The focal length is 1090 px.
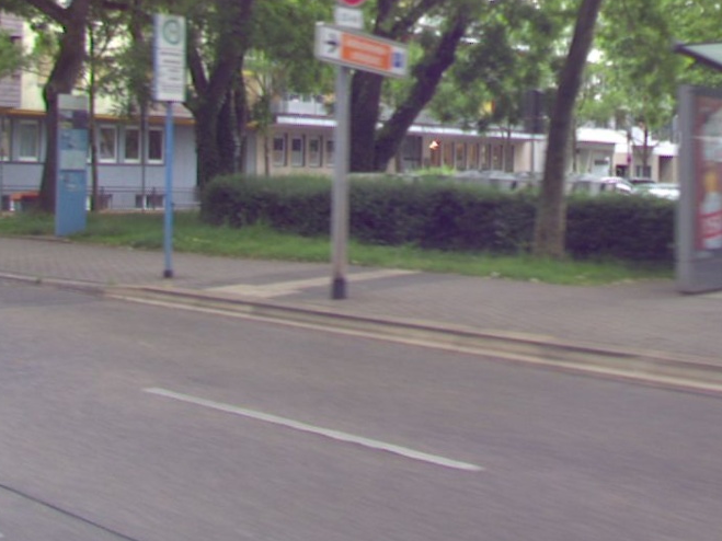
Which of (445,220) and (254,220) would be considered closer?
(445,220)

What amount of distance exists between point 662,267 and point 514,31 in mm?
11013

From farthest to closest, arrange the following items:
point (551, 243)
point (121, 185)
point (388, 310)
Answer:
point (121, 185), point (551, 243), point (388, 310)

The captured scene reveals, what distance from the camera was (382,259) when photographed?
16.0 meters

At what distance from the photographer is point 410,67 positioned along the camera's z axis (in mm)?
12644

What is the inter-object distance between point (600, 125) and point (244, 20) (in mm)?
47075

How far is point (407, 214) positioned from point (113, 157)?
34629 mm

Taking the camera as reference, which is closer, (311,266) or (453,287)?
(453,287)

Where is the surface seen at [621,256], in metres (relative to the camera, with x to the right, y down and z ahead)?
(3.94, -0.20, 16.29)

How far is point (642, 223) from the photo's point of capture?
1627 centimetres

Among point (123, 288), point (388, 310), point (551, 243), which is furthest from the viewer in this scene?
point (551, 243)

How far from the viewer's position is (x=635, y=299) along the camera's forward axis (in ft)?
39.1

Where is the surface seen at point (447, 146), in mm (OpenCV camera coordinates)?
(5567, -7629, 68667)

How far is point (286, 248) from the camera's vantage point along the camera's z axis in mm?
18719

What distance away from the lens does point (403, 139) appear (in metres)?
27.2

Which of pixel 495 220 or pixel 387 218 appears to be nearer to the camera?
pixel 495 220

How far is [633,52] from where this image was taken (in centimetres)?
2978

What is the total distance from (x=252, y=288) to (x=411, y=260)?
3.66m

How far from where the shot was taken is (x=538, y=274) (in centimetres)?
1422

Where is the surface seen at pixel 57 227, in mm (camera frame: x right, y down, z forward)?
(-6521, -964, 24472)

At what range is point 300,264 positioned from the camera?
16702 millimetres

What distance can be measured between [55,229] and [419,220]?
8.13 metres

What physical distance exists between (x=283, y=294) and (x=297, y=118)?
4417 centimetres
